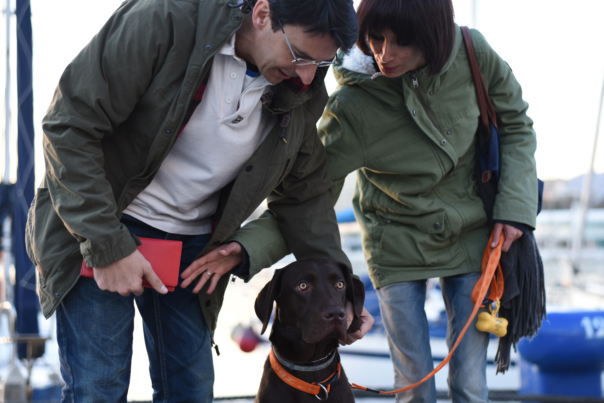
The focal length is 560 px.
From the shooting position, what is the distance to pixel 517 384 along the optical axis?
5720 mm

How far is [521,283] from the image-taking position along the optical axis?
2.23 meters

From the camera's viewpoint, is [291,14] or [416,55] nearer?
[291,14]

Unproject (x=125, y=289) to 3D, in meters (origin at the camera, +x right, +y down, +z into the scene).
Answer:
(-0.48, 0.24, 1.55)

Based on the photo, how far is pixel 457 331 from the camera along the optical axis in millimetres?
2217

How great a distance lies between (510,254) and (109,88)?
1596 mm

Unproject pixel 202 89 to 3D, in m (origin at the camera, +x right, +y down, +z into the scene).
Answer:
(-0.28, -0.32, 1.61)

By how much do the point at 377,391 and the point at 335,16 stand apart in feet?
4.52

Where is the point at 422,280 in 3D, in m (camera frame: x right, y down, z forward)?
(0.49, 0.32, 2.27)

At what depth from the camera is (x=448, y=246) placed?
2.23 m

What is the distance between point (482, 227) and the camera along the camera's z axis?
227 cm

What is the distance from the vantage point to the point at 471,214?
2.21 metres

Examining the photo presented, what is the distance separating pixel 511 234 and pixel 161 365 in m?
1.37

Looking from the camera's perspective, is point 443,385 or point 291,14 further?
point 443,385

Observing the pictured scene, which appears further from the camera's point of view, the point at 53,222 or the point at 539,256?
the point at 539,256

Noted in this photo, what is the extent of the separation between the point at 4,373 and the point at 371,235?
16.6 ft

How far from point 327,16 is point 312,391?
48.9 inches

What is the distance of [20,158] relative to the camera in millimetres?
5996

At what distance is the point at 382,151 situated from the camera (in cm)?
222

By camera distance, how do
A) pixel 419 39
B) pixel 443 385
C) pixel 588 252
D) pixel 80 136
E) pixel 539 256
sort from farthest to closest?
pixel 588 252
pixel 443 385
pixel 539 256
pixel 419 39
pixel 80 136

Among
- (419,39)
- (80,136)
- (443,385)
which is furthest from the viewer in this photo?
(443,385)

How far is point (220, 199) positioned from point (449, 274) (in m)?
0.96

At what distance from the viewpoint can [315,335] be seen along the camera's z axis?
1.94 meters
